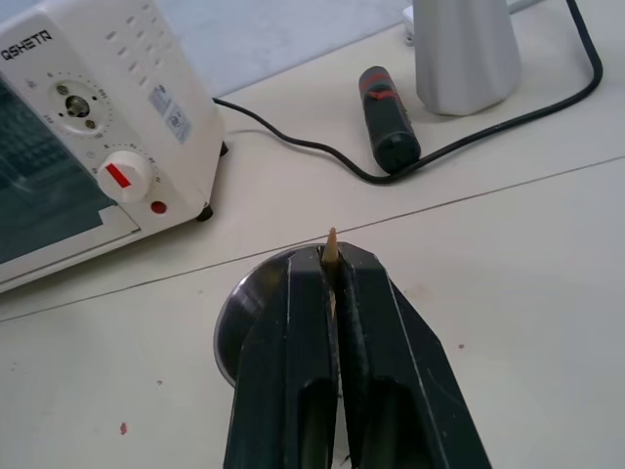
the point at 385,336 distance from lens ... 64 millimeters.
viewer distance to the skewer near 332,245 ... 94 millimeters.
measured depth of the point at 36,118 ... 279 millimeters.
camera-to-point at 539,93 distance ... 305 millimeters.
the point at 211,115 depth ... 407 millimeters.
